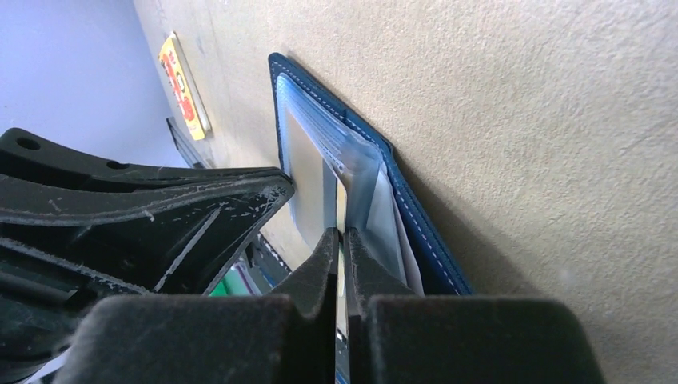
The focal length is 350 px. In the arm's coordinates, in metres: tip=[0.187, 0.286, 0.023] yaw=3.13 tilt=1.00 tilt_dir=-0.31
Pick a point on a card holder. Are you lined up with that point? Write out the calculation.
Card holder: pixel (444, 280)
Going straight down, the gripper lands at: (371, 219)
Gap right in the image: about 0.051 m
Gap up in the image: about 0.016 m (measured parallel to the ground, though from here the point appears below the landing spot)
Image right, in the arm's axes = (cos(yaw), sin(yaw)) = (cos(3.13), sin(3.13)) = (-1.000, 0.012)
Image up, in the arm's axes = (-sin(yaw), cos(yaw)) = (-0.012, -1.000)
Move = gap right * image right + gap up * image up = 0.051 * (-1.000, 0.012) + 0.016 * (-0.012, -1.000) = (-0.051, -0.015) m
New position = tip + move = (0.187, 0.286) + (-0.051, -0.015) = (0.136, 0.271) m
Distance to move = sqrt((-0.051)^2 + (-0.015)^2) = 0.053 m
Lined up (within 0.02 m)? 0.053 >= 0.02, so no
